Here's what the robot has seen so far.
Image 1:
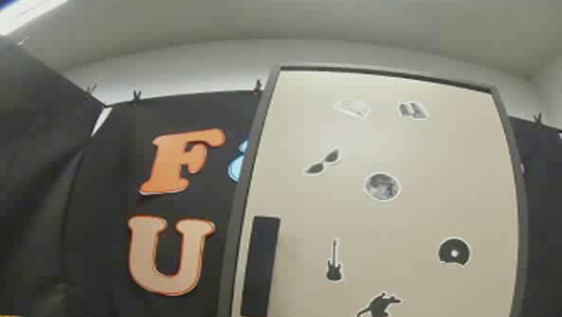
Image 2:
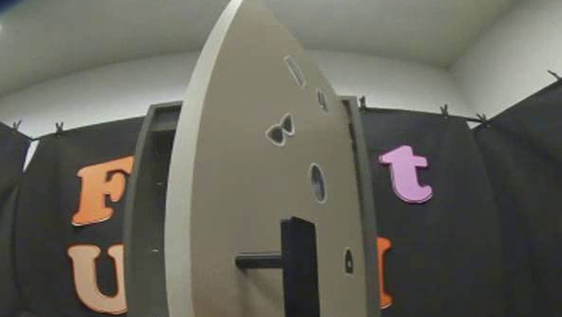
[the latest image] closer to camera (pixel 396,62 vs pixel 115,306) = Pixel 115,306.
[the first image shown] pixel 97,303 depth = 87.3 cm.
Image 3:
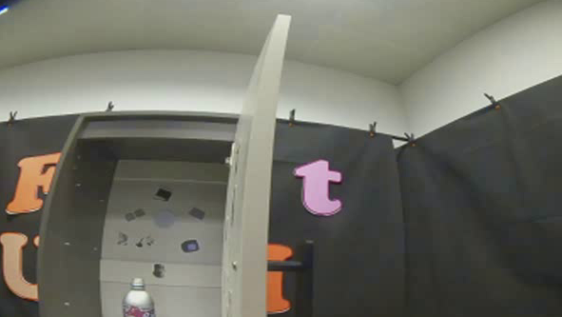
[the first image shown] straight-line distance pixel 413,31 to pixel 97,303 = 267.1 cm.
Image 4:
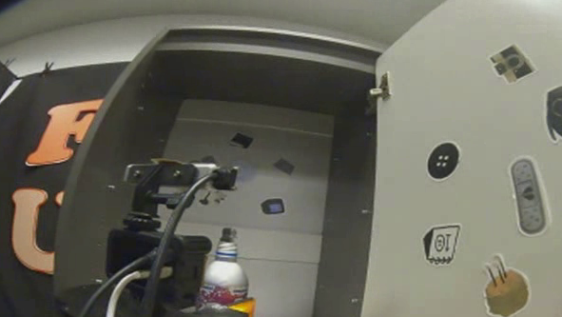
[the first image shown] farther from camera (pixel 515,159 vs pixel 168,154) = Pixel 168,154.
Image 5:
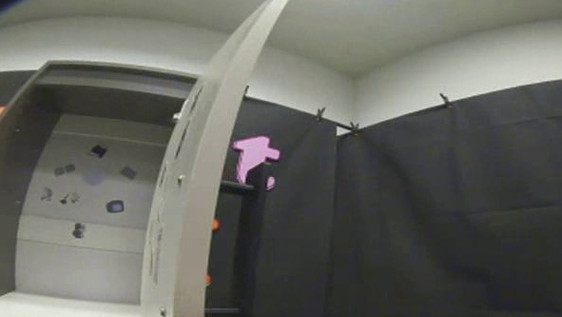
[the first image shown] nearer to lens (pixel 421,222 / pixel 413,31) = Pixel 421,222.
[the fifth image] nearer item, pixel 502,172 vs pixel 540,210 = Pixel 540,210.
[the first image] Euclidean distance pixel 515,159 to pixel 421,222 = 19.5 cm.
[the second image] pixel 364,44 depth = 238.8 cm.
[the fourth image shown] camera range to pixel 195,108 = 73.1 cm.
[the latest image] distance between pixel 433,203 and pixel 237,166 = 79.3 cm.
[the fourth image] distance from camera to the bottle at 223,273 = 36.7 cm.
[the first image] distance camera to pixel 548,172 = 94.7 cm.
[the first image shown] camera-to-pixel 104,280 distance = 91.5 cm.
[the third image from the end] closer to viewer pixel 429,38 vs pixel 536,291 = Pixel 536,291.
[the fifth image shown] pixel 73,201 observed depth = 69.0 cm.
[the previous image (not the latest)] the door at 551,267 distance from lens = 11.1 cm.
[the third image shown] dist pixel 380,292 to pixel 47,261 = 117.2 cm.
